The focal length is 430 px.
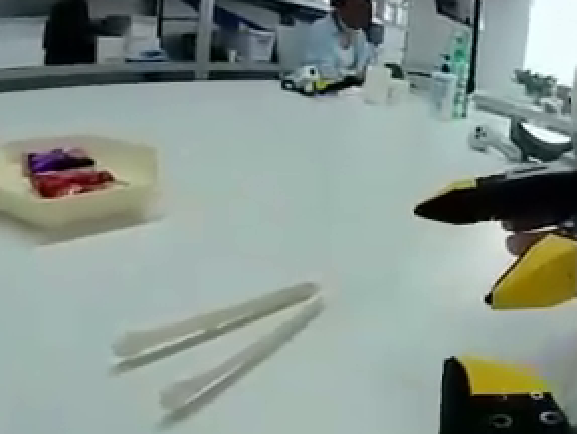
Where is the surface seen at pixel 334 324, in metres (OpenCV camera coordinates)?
(0.032, 0.071, 0.274)

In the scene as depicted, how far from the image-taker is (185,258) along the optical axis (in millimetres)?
322

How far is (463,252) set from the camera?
39.9 centimetres

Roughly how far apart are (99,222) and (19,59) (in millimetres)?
2130

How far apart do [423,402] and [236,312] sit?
127 mm

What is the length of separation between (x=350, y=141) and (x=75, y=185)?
0.531 meters

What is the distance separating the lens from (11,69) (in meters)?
1.786

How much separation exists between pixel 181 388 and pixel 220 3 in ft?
11.375

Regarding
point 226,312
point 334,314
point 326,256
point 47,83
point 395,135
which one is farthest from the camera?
point 47,83

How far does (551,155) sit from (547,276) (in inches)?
33.01

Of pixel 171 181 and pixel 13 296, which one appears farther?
pixel 171 181

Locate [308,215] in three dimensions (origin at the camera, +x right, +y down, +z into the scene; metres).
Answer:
(0.021, -0.001, 0.434)

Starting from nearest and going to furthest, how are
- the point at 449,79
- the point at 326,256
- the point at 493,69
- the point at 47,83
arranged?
the point at 326,256 < the point at 449,79 < the point at 47,83 < the point at 493,69

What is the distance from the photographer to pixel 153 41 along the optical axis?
256.2 cm

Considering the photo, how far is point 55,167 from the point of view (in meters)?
0.404

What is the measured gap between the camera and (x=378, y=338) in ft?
0.870

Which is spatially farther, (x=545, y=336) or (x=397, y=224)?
(x=397, y=224)

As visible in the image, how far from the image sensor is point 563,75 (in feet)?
13.362

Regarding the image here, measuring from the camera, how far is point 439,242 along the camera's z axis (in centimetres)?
41.2

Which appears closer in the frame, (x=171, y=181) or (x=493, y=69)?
(x=171, y=181)

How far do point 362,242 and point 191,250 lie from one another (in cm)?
15.8

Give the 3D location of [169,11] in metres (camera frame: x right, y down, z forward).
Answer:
(-0.863, -1.569, 2.870)

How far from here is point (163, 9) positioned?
283.0cm
